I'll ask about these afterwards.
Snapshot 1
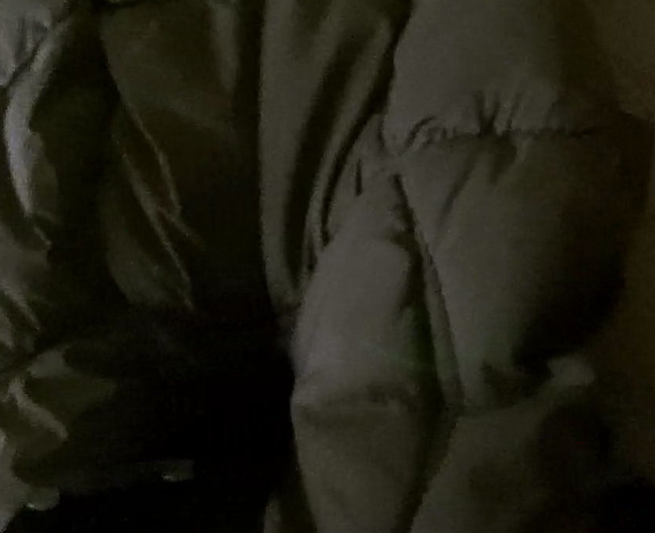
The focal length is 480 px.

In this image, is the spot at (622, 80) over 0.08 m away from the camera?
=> yes
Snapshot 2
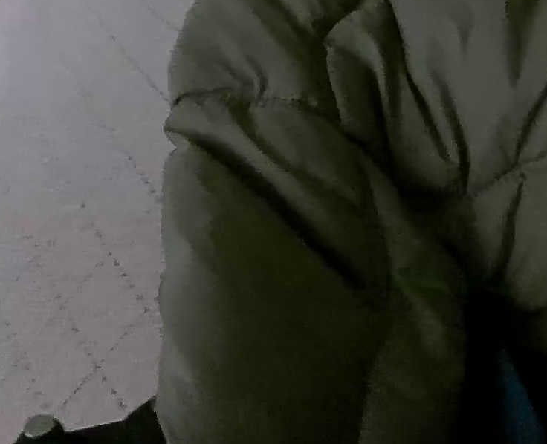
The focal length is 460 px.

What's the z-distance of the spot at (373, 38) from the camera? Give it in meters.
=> 0.112
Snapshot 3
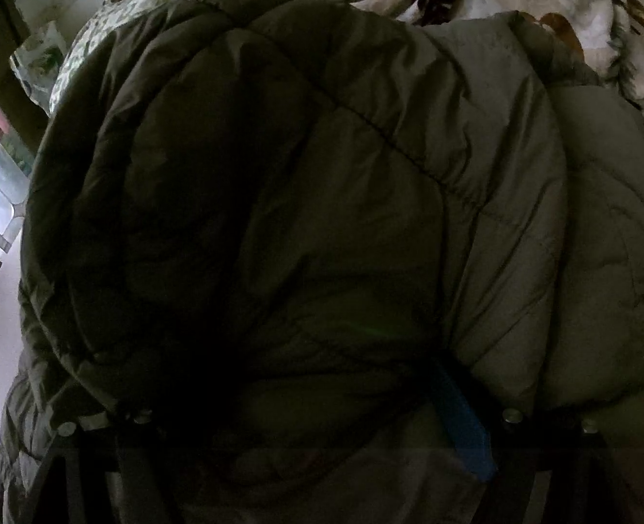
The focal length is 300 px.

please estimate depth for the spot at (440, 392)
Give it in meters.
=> 0.095
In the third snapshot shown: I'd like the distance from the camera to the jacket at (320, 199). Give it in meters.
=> 0.100
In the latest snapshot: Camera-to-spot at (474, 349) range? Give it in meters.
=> 0.093
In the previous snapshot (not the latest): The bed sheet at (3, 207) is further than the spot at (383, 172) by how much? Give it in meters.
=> 0.125
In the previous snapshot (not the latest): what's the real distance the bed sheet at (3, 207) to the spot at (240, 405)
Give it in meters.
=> 0.221
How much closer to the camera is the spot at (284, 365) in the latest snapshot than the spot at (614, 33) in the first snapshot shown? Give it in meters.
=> 0.026
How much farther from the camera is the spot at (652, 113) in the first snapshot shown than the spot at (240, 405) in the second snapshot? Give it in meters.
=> 0.035
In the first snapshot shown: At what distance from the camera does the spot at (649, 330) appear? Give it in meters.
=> 0.103
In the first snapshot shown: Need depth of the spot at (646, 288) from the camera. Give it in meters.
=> 0.105
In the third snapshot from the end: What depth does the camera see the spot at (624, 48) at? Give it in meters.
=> 0.121
